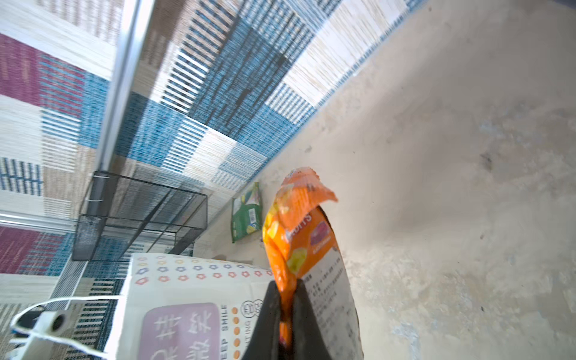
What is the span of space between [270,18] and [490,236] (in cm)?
45.7

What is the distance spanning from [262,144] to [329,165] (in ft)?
0.851

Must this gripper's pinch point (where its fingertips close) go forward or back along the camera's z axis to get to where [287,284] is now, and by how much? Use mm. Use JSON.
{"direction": "back", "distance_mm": 17}

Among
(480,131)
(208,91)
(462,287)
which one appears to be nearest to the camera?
(462,287)

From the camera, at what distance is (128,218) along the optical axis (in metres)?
0.780

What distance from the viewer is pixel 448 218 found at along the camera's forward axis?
9.67 inches

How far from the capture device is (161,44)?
0.393m

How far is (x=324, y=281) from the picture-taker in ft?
0.307

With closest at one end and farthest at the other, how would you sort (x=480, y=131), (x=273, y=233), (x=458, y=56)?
(x=273, y=233), (x=480, y=131), (x=458, y=56)

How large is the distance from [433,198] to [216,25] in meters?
0.454

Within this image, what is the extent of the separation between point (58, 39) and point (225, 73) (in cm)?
28.2

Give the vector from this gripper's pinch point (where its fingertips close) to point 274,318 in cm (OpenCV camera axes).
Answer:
(-0.3, -0.5, -2.4)

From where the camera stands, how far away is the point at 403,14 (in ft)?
1.320

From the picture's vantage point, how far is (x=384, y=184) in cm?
31.9

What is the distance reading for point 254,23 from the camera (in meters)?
0.391

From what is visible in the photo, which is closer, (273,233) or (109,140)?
(273,233)

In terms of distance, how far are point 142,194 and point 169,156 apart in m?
0.210

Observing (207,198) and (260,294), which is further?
(207,198)

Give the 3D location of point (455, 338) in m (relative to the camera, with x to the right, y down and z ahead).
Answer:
(0.179, 0.157, 0.211)

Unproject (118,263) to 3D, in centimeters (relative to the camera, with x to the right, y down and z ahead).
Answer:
(-65.2, 31.3, 79.2)

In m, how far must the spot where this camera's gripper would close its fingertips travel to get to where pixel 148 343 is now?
0.216

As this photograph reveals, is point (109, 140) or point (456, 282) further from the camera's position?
point (109, 140)

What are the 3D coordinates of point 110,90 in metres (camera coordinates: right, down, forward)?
(-0.334, -0.156, 0.388)

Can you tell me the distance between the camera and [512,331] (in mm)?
186

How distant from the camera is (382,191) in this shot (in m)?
0.318

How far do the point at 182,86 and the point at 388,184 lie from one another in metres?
0.465

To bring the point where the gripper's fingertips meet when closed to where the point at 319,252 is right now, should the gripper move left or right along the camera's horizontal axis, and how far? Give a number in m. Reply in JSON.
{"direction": "right", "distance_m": 0.017}
